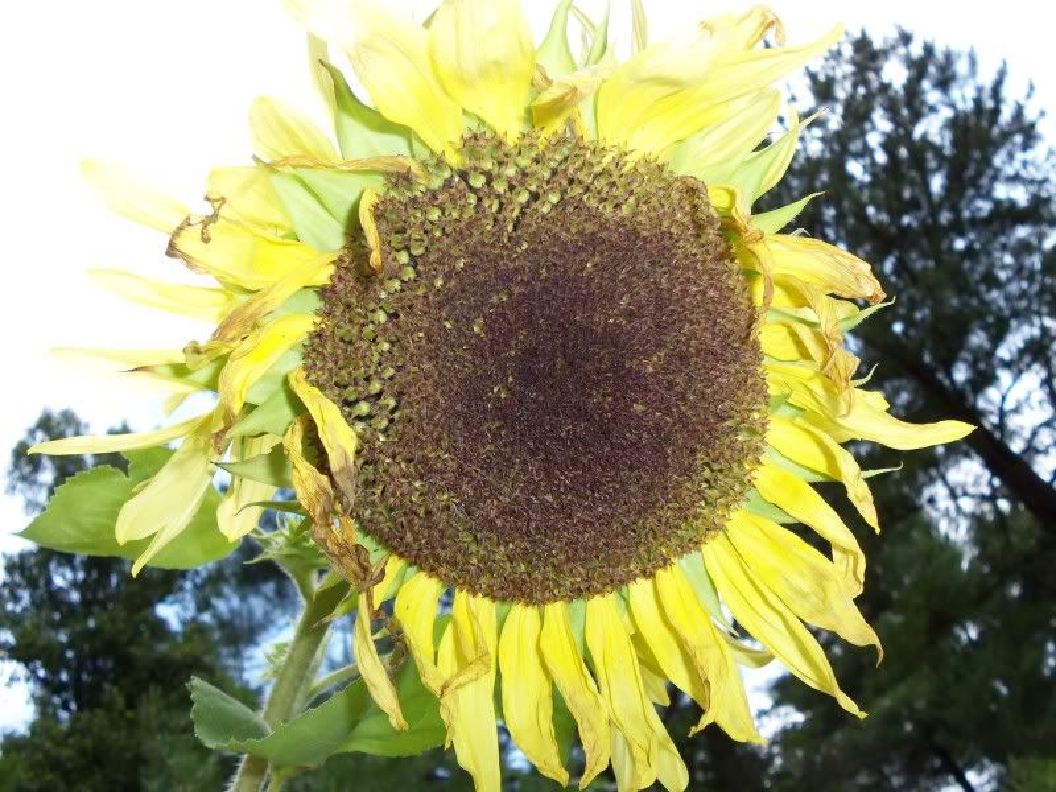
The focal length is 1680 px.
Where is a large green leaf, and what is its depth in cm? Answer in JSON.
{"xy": [320, 725], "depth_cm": 59.4}
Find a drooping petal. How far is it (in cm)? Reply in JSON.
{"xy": [693, 81], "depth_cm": 57.7}
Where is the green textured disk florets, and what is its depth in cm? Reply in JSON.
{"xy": [543, 371], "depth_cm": 56.9}
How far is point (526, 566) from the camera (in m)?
0.612
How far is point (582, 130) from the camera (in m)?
0.593
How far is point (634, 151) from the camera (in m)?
0.606
